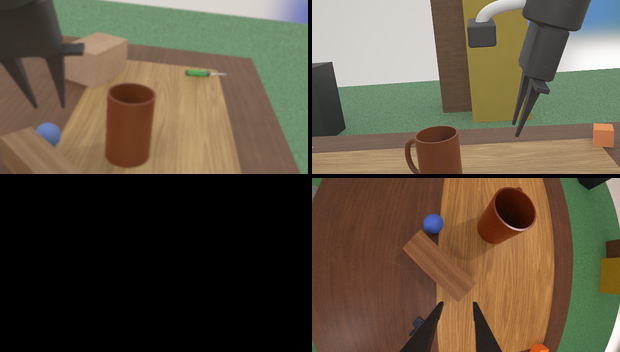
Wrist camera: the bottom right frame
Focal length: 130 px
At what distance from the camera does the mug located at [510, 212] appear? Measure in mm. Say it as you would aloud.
Two hundred twenty-two millimetres.
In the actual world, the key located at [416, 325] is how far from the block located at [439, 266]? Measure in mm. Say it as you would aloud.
One hundred forty-four millimetres.
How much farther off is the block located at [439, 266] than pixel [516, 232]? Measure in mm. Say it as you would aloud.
Thirty-nine millimetres.
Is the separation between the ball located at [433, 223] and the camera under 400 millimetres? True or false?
True.
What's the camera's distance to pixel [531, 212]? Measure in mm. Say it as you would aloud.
One hundred sixty-seven millimetres.
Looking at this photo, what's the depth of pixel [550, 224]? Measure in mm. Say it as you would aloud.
Two hundred eighty millimetres.
